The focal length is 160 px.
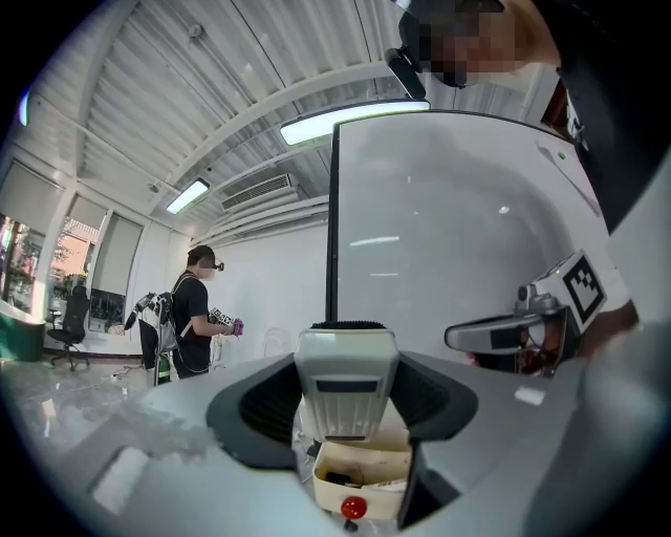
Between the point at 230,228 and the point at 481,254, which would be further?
the point at 230,228

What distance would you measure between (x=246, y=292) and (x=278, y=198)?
143.6cm

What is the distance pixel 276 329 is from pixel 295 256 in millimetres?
1014

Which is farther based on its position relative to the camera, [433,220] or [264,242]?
[264,242]

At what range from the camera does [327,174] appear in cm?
181.9

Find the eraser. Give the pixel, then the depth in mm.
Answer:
(346,367), 64 mm

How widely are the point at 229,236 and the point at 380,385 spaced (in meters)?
3.171

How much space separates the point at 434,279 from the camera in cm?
22.5

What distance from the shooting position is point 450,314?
207mm

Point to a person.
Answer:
(195, 326)

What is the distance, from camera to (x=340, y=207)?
0.958ft

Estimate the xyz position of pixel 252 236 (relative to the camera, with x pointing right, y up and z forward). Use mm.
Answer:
(-1479, 561, 2446)

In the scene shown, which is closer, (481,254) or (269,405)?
(269,405)

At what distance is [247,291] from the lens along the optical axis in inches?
85.25

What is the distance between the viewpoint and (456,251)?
22.4 cm

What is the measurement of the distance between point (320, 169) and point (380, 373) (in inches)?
83.34

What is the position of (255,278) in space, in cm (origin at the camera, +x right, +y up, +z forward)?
(-126.0, -13.3, 219.6)

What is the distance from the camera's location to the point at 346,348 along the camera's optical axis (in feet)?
0.217

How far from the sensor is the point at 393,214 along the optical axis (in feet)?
0.871
